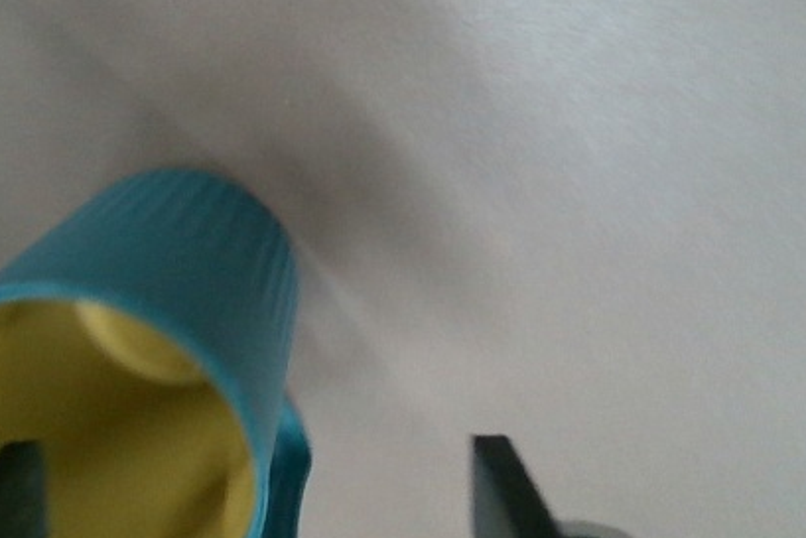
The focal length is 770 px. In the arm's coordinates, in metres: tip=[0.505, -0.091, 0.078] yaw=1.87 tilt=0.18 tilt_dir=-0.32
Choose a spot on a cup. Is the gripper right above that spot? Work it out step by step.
Cup: at (127, 345)
Where the gripper would land: (258, 454)
Error right in the image ≈ -0.053 m
Error up in the image ≈ -0.014 m, after correcting for the viewing angle (in raw pixels, the point is above the landing spot)
Image right, in the arm's axes = (cos(yaw), sin(yaw)) = (cos(1.87), sin(1.87)) = (-0.295, 0.956)
Image up, in the arm's axes = (-sin(yaw), cos(yaw)) = (-0.956, -0.295)
Move = error right * image right + error up * image up = -0.053 * (-0.295, 0.956) + (-0.014) * (-0.956, -0.295) = (0.029, -0.047) m
Target = tip + move = (0.505, -0.091) + (0.029, -0.047) = (0.534, -0.138) m
Length of the move = sqrt(0.029^2 + (-0.047)^2) = 0.055 m
Lined up (within 0.02 m)? 0.055 >= 0.02, so no
